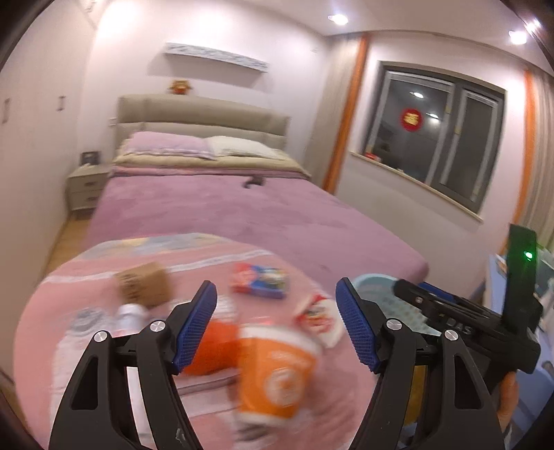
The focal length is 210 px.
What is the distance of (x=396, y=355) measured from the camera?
54 mm

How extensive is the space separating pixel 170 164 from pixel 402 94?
235.1cm

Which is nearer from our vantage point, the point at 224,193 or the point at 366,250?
the point at 366,250

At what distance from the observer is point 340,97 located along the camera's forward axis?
81.79 inches

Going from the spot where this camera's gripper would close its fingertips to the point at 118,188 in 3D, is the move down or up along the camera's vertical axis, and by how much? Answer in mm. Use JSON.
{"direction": "up", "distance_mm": 267}

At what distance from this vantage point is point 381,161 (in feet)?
6.681

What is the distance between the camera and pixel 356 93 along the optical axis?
1987mm

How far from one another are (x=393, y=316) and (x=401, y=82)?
2.392 meters

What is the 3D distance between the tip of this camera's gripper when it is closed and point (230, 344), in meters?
0.129

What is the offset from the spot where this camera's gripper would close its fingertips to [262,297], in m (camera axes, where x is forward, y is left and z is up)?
(0.211, 0.024, -0.078)

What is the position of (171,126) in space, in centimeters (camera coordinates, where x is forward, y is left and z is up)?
(162.0, 97.7, 94.3)

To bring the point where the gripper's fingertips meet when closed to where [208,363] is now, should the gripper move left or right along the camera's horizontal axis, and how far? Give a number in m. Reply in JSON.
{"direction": "left", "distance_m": 0.075}

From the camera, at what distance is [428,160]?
159.7cm

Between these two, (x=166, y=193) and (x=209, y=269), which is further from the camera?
(x=166, y=193)

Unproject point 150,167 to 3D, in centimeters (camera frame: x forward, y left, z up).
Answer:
(123.4, 87.2, 42.2)

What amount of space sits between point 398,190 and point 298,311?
6.434 feet

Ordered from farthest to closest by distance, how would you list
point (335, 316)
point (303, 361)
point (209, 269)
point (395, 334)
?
1. point (209, 269)
2. point (335, 316)
3. point (303, 361)
4. point (395, 334)

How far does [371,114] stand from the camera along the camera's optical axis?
200.6cm

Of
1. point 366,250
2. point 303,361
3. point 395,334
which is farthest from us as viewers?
point 366,250

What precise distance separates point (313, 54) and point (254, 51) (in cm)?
86.1

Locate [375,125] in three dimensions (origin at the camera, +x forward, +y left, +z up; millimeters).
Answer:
(2027, -1108, 1178)

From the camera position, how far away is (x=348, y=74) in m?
1.920

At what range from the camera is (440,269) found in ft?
4.890

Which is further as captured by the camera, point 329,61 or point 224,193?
point 329,61

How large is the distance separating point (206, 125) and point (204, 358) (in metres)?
2.099

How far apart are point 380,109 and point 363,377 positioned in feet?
8.304

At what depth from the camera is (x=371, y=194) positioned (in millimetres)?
2092
